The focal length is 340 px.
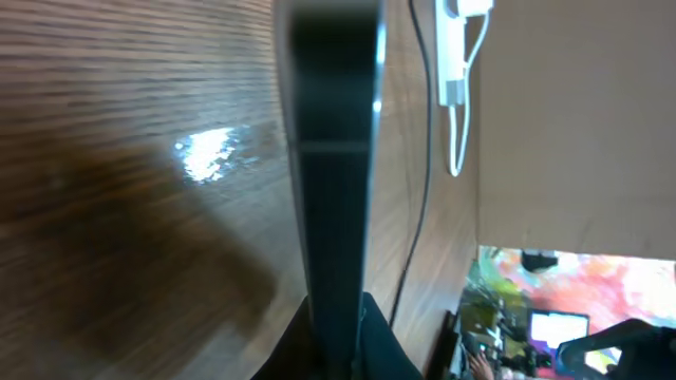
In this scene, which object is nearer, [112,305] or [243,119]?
[112,305]

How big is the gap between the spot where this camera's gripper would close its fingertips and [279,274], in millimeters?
73

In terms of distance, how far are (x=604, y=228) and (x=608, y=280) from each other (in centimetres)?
175.5

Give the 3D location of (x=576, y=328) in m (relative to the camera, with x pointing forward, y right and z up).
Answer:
(2.119, 1.487, -0.865)

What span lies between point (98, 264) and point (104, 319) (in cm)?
1.6

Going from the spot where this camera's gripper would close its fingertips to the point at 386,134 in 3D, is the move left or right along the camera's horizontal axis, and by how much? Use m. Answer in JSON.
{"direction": "right", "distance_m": 0.039}

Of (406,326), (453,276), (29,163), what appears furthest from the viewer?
(453,276)

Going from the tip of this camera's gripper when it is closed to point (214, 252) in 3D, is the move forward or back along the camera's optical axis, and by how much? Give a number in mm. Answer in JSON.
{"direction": "forward", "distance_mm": 33}

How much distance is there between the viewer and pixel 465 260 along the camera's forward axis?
0.69m

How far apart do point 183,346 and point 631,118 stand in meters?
0.87

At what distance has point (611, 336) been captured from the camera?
0.881 feet

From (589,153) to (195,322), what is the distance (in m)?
0.85

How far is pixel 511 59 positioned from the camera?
2.441 ft

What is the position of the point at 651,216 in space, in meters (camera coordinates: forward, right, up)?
(0.707, 0.653, -0.055)

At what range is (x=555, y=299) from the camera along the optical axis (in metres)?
2.26

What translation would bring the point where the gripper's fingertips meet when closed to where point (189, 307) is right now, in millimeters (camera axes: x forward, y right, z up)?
(24, -51, -7)

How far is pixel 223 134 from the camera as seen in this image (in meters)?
0.13

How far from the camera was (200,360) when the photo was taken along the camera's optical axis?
0.12 m

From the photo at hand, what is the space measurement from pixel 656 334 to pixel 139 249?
0.36 meters

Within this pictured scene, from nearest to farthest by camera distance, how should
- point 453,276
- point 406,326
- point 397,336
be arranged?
point 397,336, point 406,326, point 453,276

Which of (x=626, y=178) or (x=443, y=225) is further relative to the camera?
(x=626, y=178)

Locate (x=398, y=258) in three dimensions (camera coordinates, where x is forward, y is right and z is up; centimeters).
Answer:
(32.0, 5.6, -6.3)

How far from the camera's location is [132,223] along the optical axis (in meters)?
0.10

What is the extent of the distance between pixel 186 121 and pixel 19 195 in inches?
1.96

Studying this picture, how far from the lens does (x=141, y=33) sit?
100mm

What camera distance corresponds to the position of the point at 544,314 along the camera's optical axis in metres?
2.21

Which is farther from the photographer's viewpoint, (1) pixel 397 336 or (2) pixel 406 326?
(2) pixel 406 326
